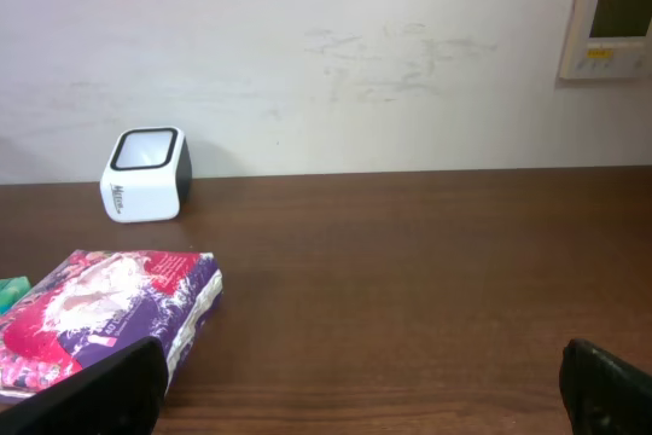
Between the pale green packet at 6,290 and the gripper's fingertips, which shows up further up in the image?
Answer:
the pale green packet at 6,290
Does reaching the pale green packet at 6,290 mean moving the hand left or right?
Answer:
left
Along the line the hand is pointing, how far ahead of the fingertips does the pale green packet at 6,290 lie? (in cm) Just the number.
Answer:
17.7
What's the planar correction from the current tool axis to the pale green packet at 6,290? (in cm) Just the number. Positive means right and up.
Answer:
[-27.6, -10.7]
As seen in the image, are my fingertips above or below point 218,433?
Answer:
above
